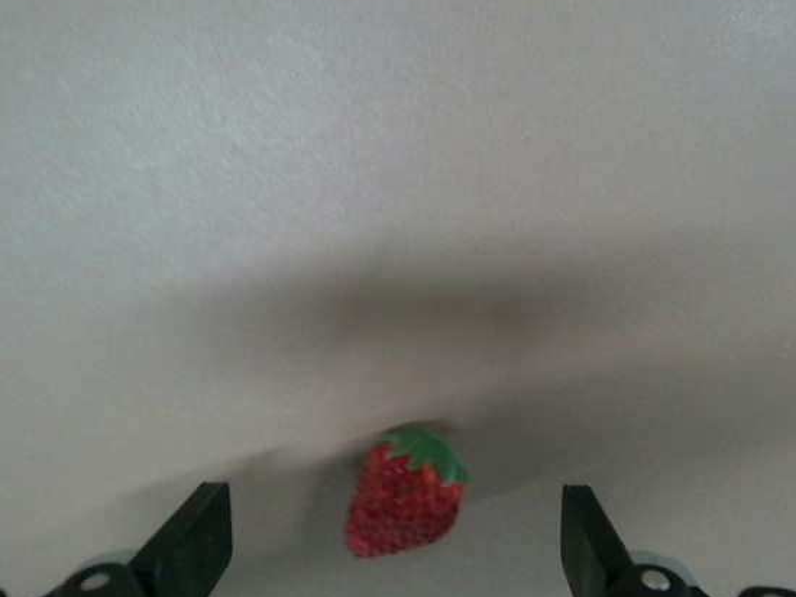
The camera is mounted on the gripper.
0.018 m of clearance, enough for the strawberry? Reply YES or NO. NO
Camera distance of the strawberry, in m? 0.156 m
